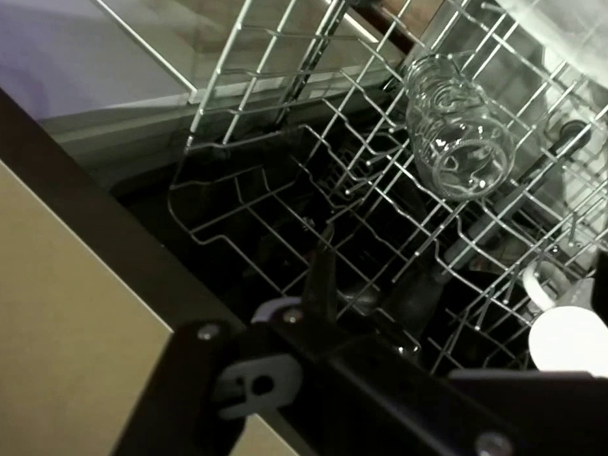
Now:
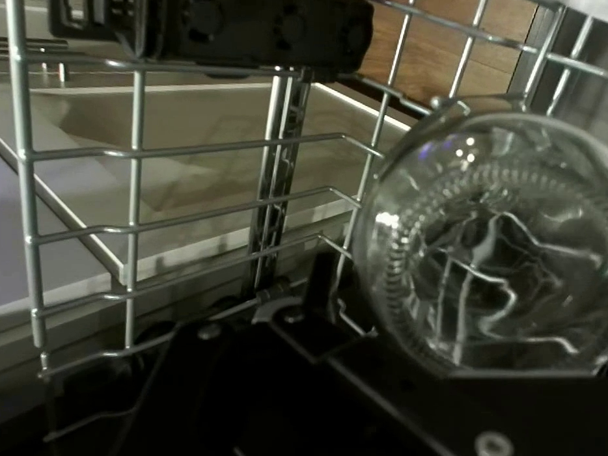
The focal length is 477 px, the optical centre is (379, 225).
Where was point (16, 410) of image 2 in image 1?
[138, 170]
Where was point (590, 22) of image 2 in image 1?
[514, 26]
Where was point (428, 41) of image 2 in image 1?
out of view
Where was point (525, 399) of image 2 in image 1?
on the gripper
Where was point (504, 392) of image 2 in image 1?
on the gripper
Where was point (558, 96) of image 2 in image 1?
[489, 58]
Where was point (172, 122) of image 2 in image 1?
out of view
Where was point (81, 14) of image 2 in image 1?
out of view
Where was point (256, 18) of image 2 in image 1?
out of view
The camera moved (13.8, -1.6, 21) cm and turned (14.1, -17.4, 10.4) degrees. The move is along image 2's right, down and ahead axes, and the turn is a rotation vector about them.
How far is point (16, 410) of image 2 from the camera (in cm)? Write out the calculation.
Same point in image 1: (138, 170)
Lens distortion: small
Corrected for the turn = (138, 170) rotated by (-14.1, 17.4, -10.4) degrees = (303, 316)
Disparity in x = 303 − 16 = 287 px
Pixels from centre = 303 − 379 = -76 px
Depth = (focal length × move right − pixels from centre × move ahead) / disparity = (477 × 13.8 − (-76) × 21) / 287 = (6582.6 − (-1596)) / 287 = 8178.6 / 287 = 28.5 cm
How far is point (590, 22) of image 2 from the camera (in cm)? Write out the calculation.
Same point in image 1: (514, 26)
Lens distortion: small
Corrected for the turn = (514, 26) rotated by (-14.1, 17.4, -10.4) degrees = (640, 102)
Disparity in y = 102 − 22 = 80 px
Pixels from centre = 102 − 225 = -123 px
Depth = (focal length × move down − pixels from centre × move ahead) / disparity = (477 × (-1.6) − (-123) × 21) / 80 = (-763.2 − (-2583)) / 80 = 1819.8 / 80 = 22.7 cm
